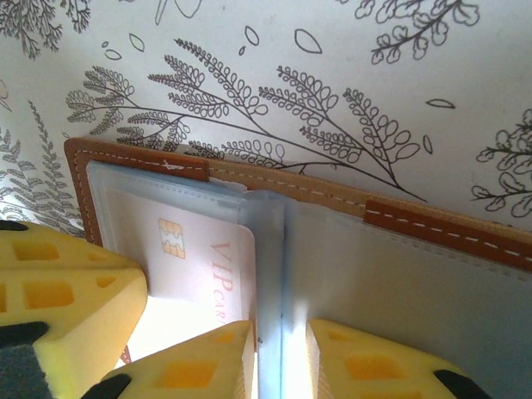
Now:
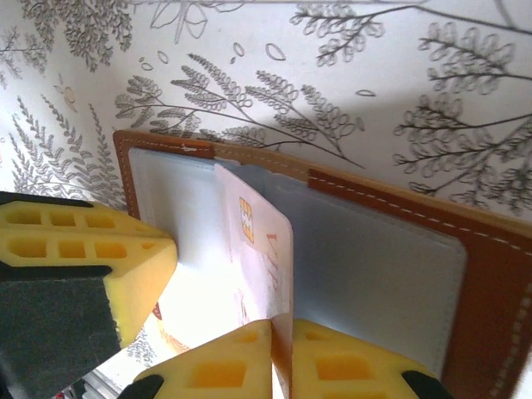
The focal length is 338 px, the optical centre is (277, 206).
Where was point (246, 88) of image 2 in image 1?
[261, 89]
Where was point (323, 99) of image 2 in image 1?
[375, 109]
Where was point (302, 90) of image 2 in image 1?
[345, 95]
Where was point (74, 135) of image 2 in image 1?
[9, 141]
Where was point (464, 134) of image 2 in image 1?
out of view
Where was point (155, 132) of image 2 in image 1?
[124, 142]
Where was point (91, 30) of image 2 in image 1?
[29, 1]
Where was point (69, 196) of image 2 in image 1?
[4, 216]
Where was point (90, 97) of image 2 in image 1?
[31, 93]
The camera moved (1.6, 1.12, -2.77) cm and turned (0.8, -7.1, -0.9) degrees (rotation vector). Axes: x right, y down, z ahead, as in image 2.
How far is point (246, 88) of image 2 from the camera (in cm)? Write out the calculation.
Same point in image 1: (261, 89)
Lens distortion: small
Without the rotation = (261, 89) rotated by (-0.8, 7.1, 0.9) degrees = (305, 94)
Parallax in x = 305 - 246 = 59 px
Pixels from centre = 305 - 277 = 28 px
Depth = (focal length × move right - pixels from centre × move ahead) / parallax = (338 × 1.6 - 28 × (-2.77)) / 59 = (540.8 - (-77.56)) / 59 = 618.36 / 59 = 10.5 cm
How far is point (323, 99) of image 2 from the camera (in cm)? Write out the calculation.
Same point in image 1: (375, 109)
Lens distortion: small
Without the rotation = (375, 109) rotated by (-0.8, 7.1, 0.9) degrees = (423, 112)
Parallax in x = 423 - 323 = 100 px
Pixels from centre = 423 - 277 = 146 px
Depth = (focal length × move right - pixels from centre × move ahead) / parallax = (338 × 1.6 - 146 × (-2.77)) / 100 = (540.8 - (-404.42)) / 100 = 945.22 / 100 = 9.5 cm
